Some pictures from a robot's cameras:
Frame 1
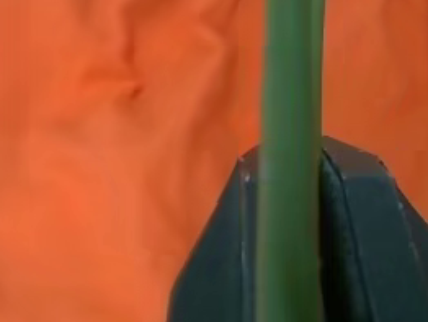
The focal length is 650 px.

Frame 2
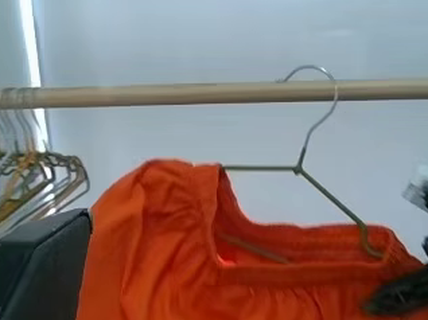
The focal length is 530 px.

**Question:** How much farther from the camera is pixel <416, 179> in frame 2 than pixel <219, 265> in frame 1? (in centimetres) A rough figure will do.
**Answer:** 34 cm

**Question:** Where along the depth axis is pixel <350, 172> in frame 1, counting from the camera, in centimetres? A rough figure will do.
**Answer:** 7 cm

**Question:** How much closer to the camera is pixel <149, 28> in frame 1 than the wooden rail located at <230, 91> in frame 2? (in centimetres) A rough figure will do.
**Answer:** 38 cm

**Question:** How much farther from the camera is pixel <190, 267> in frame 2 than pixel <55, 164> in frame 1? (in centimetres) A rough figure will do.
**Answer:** 17 cm

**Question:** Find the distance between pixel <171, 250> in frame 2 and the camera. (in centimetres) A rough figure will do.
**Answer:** 43 cm

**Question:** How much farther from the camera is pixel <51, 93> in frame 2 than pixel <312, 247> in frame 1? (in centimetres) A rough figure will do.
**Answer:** 67 cm

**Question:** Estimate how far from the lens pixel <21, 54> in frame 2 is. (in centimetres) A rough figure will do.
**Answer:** 122 cm

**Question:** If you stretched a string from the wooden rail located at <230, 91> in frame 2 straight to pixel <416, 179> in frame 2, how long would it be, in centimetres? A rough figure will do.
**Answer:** 29 cm

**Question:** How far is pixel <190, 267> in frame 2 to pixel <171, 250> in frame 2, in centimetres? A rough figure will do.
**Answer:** 2 cm

